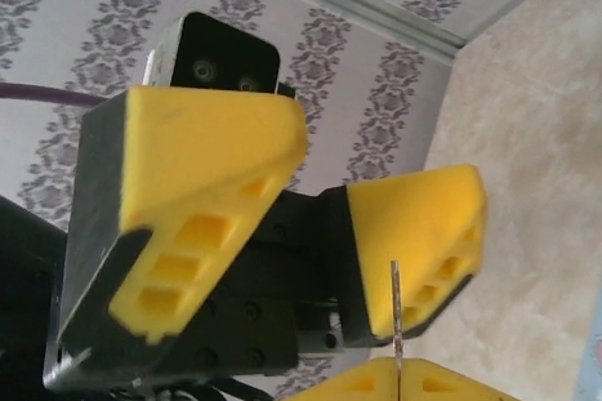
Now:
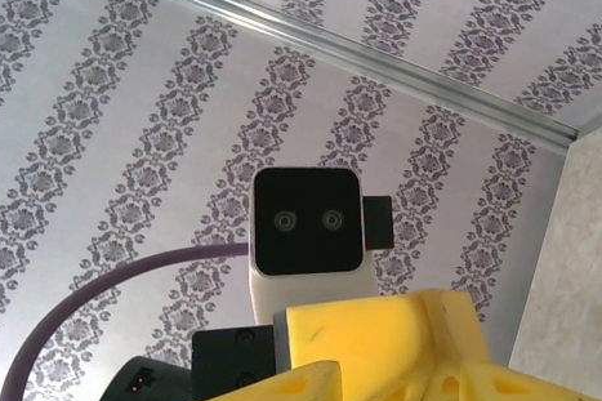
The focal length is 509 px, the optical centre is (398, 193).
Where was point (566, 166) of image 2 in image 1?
[453, 75]
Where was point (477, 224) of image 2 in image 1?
[364, 135]
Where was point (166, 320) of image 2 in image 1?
hidden
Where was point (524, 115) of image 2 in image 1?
[411, 22]
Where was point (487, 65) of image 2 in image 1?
out of view
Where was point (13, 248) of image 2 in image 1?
out of view
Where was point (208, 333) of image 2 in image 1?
moved
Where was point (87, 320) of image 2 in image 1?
out of view
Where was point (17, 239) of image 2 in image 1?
out of view
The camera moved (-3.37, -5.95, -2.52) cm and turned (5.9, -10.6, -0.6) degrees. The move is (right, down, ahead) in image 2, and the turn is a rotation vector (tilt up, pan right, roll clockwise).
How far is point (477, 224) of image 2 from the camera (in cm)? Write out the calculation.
In image 1: (364, 135)
Lens distortion: small
With the camera's turn undone = (364, 135) rotated by (-5.9, 10.6, 0.6) degrees = (459, 188)
Parallax in y = 188 - 224 = -36 px
Pixels from centre = 188 - 193 = -5 px
Depth = (focal length * move down - pixels from centre * move ahead) / parallax = (509 * (-5.95) - (-5) * (-2.52)) / (-36) = (-3028.55 - 12.6) / (-36) = -3041.15 / (-36) = 84.5 cm
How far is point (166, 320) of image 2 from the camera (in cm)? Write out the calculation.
In image 1: hidden, so can't triangulate
Estimated depth: about 75.1 cm
